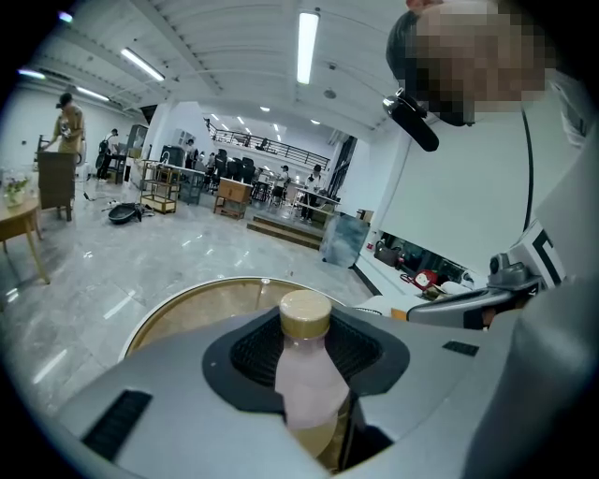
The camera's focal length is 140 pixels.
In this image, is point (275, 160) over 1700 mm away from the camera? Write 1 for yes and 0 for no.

1

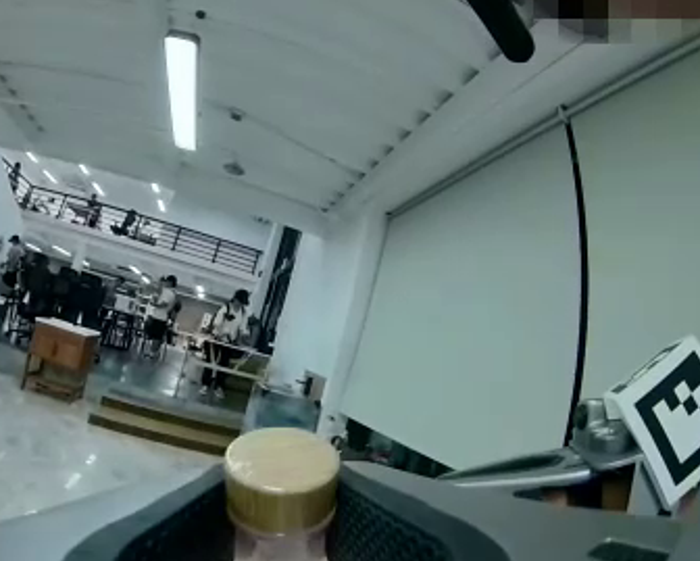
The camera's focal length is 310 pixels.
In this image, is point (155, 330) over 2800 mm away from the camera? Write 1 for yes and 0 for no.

1

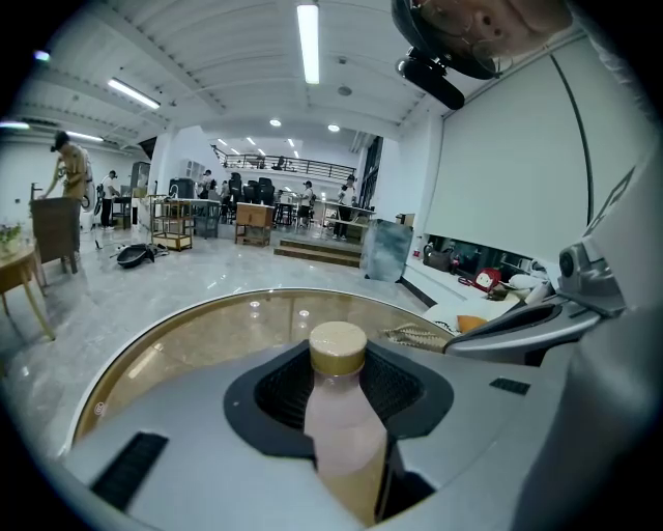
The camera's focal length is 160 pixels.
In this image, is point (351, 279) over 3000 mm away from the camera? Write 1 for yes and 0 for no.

0

